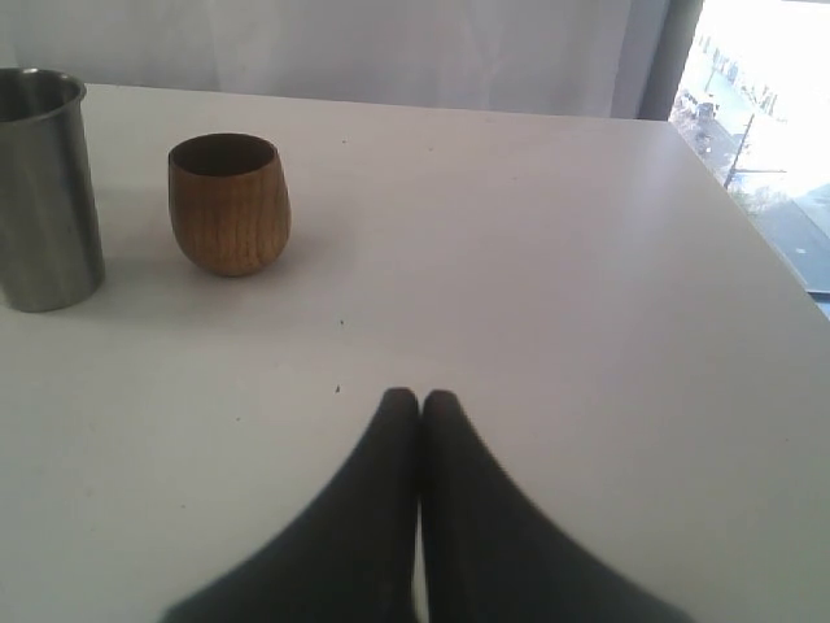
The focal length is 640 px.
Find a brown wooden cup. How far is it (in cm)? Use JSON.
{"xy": [227, 204], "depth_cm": 41.7}
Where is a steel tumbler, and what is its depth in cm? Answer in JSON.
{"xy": [46, 188], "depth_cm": 36.2}
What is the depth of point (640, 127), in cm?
74.8
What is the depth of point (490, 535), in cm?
7.1
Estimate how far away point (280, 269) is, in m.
0.47
